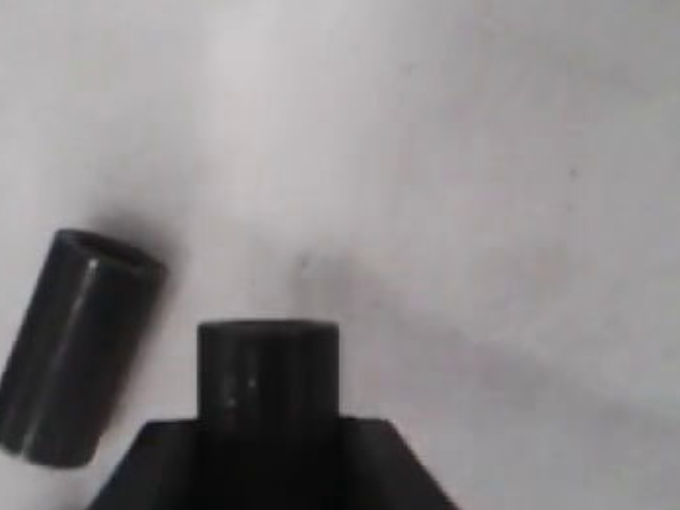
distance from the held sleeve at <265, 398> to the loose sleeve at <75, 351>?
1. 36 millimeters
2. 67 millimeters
1
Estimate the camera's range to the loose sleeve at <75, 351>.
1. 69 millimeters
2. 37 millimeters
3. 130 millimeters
3
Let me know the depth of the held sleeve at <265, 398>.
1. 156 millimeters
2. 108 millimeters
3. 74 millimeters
2
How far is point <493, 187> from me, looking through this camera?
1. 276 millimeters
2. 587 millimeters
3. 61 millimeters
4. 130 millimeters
4
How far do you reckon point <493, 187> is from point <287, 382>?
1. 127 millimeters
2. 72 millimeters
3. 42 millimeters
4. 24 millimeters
3
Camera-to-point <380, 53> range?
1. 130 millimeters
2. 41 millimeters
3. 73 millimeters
1
